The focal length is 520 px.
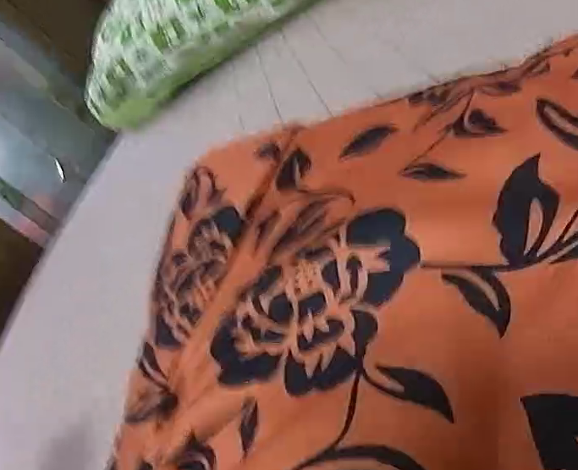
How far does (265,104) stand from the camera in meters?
0.471

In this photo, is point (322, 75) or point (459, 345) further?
point (322, 75)

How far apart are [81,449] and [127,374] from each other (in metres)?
0.067

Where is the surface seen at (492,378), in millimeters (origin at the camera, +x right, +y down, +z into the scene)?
(49, 33, 115)

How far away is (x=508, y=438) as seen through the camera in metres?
0.107

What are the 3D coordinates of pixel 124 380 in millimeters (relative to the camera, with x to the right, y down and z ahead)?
(-114, 94, 337)

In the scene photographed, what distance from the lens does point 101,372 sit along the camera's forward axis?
0.372 meters

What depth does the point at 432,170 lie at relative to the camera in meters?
0.174

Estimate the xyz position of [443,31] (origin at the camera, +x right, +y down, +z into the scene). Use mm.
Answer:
(108, -158, 363)

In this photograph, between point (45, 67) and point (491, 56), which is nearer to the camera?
point (491, 56)

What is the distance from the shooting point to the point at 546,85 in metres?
0.170

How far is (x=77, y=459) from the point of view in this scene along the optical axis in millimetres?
329

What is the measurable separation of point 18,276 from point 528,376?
1156 mm

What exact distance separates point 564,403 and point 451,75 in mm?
261

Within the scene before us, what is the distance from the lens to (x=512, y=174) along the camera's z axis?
5.92 inches

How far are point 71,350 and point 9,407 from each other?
0.158 meters

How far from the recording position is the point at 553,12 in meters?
0.297

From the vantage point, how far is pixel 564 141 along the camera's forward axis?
5.73 inches

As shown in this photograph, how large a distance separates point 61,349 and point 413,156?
408mm

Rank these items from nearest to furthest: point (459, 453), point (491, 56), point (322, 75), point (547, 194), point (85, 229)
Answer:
point (459, 453), point (547, 194), point (491, 56), point (322, 75), point (85, 229)

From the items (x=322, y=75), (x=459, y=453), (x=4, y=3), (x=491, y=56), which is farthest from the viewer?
(x=4, y=3)

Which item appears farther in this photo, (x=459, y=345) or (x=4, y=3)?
(x=4, y=3)

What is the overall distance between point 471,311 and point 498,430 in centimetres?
3.2
